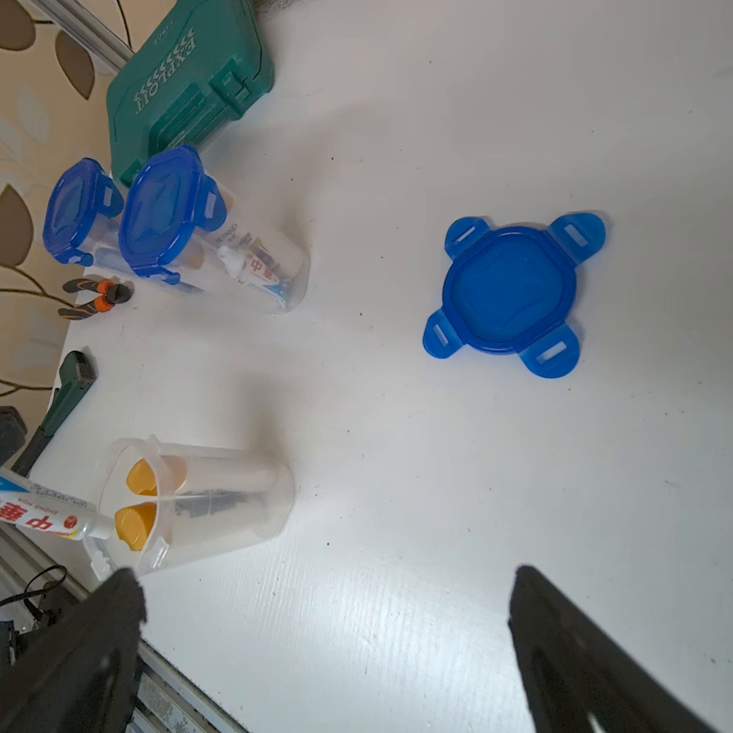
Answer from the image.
- How far are the pincers' tips from the open jar at [229, 501]? (in inches) Roughly is fine. Return JSON.
- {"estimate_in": 8}
